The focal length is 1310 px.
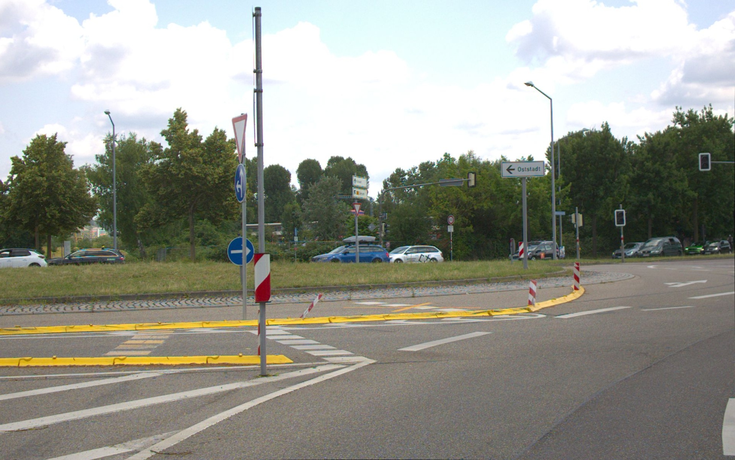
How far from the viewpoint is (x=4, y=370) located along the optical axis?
45.3 ft

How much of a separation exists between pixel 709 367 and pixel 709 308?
31.1 feet

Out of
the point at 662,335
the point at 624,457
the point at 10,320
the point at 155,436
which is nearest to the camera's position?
the point at 624,457

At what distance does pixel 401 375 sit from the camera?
13696mm

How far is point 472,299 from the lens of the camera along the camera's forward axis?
26142 mm

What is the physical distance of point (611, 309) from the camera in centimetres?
2324

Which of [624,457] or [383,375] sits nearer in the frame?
[624,457]

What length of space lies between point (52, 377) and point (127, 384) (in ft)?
3.16

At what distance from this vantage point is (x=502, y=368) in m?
14.4

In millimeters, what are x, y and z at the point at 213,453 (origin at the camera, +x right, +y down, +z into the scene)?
(-1034, 1540, 8913)

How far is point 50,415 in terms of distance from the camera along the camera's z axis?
10.7 metres

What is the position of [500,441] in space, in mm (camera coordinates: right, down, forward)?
(981, 1555, 9504)

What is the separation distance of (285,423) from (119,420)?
1345 mm

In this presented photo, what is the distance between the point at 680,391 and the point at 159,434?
5.29 meters

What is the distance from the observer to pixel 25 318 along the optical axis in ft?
71.4

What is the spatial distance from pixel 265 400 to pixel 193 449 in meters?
2.54

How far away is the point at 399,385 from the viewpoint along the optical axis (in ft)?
42.0

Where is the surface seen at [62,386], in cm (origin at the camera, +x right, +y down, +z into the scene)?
(-290, 153, 1253)

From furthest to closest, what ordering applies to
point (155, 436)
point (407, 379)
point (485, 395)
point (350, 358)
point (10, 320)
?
point (10, 320) > point (350, 358) > point (407, 379) > point (485, 395) > point (155, 436)

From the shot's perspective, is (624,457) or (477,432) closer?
(624,457)

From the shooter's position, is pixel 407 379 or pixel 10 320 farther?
pixel 10 320

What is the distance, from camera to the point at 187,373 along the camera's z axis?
538 inches

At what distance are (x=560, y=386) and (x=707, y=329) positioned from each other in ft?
23.6
